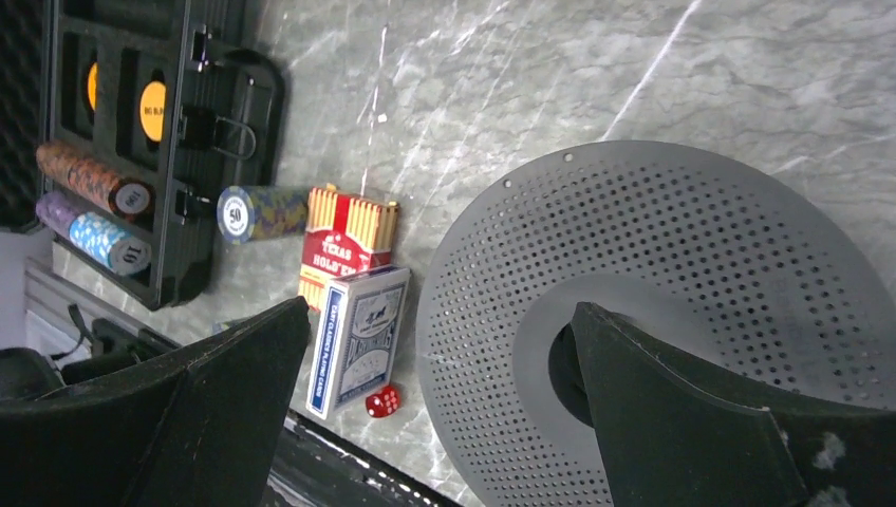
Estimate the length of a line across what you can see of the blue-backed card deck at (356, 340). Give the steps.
True size ≈ 9.2 cm
Edge pixels: (343, 406), (370, 270)
Size in pixels = √((370 − 343)² + (406 − 270)²) = 139 px
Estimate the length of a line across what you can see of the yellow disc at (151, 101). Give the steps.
True size ≈ 4.8 cm
Edge pixels: (150, 138), (153, 81)
Size in pixels = √((153 − 150)² + (138 − 81)²) = 57 px
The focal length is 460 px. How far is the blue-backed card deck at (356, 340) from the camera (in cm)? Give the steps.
Distance = focal length × true size ÷ size in pixels = 460 × 9.2 ÷ 139 = 30.4 cm
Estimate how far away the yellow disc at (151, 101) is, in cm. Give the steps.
Distance = focal length × true size ÷ size in pixels = 460 × 4.8 ÷ 57 = 38.7 cm
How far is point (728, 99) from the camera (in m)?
0.22
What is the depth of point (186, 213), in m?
0.37
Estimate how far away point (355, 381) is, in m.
0.30
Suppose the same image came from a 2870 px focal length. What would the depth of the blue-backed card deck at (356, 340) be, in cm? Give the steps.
Distance = focal length × true size ÷ size in pixels = 2870 × 9.2 ÷ 139 = 190.0 cm
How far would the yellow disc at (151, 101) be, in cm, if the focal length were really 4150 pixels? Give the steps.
Distance = focal length × true size ÷ size in pixels = 4150 × 4.8 ÷ 57 = 349.5 cm
